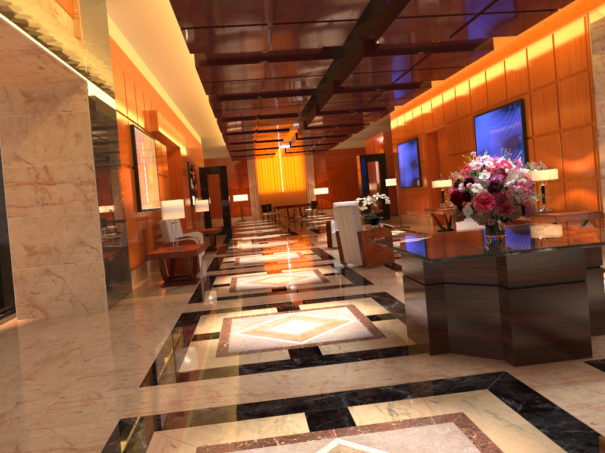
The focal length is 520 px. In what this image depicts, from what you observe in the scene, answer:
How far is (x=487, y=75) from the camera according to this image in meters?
10.7

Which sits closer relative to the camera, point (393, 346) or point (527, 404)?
point (527, 404)

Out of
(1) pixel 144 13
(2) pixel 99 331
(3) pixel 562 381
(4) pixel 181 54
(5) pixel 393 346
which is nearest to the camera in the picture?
(3) pixel 562 381

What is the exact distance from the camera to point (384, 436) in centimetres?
249

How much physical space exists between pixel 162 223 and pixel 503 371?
6.69 m

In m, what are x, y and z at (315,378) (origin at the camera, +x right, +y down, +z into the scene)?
(0.09, 1.11, 3.36)

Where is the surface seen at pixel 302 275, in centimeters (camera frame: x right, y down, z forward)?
(0, 103, 770)

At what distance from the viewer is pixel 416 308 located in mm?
3821

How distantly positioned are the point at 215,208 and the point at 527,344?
27.9 metres

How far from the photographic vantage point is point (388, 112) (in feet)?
48.1

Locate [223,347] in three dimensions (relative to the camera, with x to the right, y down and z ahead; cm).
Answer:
(-64, 115, 424)

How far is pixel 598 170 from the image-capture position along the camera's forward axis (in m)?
7.66

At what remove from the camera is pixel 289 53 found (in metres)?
8.09

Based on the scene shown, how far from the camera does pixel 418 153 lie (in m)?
15.3

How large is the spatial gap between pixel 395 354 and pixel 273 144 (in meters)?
17.5

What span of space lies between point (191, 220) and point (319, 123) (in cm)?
476

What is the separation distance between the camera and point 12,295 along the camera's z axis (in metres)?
7.12

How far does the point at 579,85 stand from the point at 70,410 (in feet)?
25.9

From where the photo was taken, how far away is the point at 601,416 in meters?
2.51

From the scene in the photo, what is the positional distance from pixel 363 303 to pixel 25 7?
4.18 m

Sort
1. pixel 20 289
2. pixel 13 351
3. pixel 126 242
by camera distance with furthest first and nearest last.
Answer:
pixel 126 242
pixel 20 289
pixel 13 351

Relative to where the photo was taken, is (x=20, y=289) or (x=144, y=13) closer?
(x=20, y=289)

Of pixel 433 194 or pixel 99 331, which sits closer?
pixel 99 331
